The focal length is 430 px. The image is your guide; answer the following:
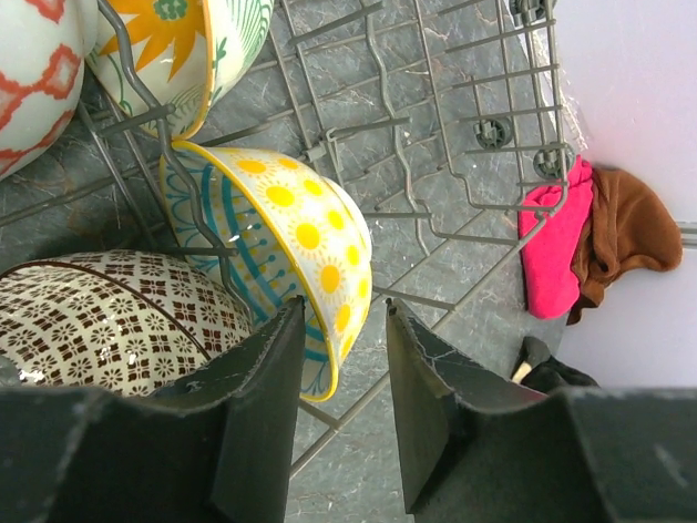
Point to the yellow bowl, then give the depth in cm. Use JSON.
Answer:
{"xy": [295, 218], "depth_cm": 14.3}

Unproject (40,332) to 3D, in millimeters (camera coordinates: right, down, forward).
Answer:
(-87, 20, 121)

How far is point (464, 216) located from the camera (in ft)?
1.409

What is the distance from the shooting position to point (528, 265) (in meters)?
0.522

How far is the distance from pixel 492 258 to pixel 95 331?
42.5cm

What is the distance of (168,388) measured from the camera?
7.5 cm

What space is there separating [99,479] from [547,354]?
0.617 m

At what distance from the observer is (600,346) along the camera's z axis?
66.5cm

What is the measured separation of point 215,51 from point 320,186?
2.28 inches

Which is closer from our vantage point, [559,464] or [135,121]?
[559,464]

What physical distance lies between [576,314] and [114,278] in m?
0.709

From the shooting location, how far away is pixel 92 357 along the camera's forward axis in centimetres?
12.0

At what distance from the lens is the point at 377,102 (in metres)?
0.326

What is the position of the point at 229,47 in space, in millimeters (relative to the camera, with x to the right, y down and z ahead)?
(-36, -64, 129)

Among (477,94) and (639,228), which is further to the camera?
(639,228)

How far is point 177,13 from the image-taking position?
18.5 centimetres

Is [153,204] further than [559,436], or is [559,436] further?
[153,204]

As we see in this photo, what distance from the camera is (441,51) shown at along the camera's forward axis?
37.2 cm
